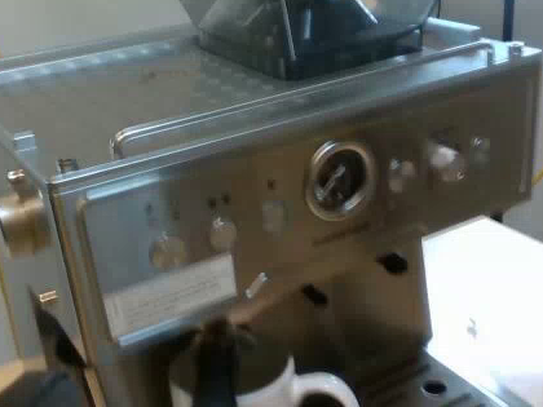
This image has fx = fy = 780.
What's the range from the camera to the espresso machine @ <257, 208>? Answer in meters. Approximately 0.403 meters.
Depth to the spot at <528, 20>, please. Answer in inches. Maybe 59.0 inches.
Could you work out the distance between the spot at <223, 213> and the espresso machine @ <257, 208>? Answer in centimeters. Roughly 2.0 centimeters in a straight line.
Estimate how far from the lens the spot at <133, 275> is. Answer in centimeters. It's 37.7 centimeters away.
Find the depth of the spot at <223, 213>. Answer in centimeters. Estimated at 39.2 centimeters.
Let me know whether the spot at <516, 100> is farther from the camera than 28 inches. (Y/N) N.
